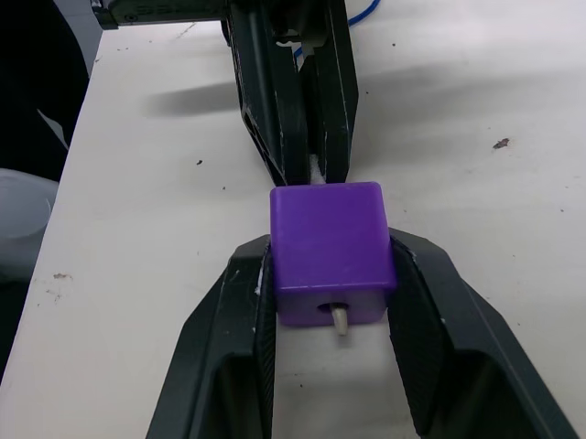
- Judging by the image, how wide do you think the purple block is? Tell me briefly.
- The purple block has a width of 1.0 inches.
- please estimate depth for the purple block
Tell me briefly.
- The purple block has a depth from the camera of 3.2 inches.
